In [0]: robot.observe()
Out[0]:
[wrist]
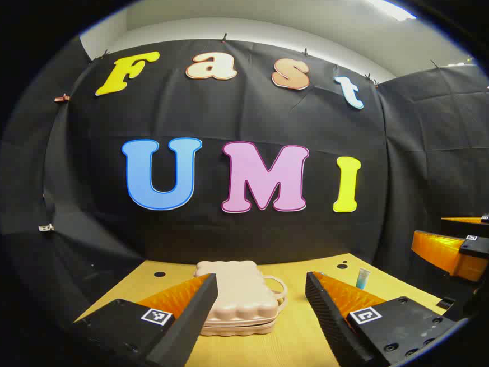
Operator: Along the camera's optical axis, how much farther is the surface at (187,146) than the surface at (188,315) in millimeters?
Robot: 623 millimetres
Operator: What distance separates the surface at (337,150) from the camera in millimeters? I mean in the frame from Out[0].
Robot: 800 millimetres
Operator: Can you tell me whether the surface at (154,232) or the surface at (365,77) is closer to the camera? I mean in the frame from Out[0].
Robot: The surface at (154,232)
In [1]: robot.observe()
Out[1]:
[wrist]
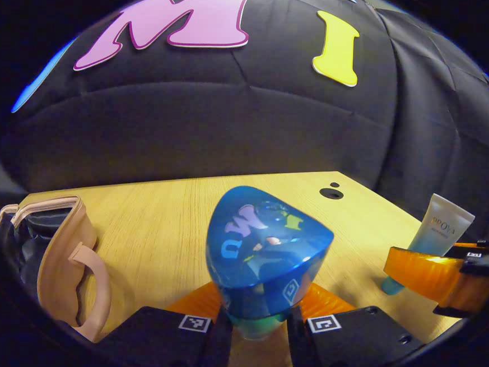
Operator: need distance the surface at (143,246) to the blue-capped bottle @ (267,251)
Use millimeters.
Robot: 232 millimetres
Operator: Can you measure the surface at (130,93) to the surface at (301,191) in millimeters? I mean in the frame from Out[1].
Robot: 438 millimetres
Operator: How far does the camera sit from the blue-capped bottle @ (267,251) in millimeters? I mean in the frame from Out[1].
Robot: 58 millimetres
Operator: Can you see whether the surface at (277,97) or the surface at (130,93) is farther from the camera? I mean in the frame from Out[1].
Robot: The surface at (277,97)
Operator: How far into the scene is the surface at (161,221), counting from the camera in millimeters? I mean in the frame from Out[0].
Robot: 718 millimetres
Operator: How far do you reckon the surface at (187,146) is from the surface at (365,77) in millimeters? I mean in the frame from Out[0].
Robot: 1268 millimetres
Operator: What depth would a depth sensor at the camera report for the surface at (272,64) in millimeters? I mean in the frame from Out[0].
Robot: 752 millimetres
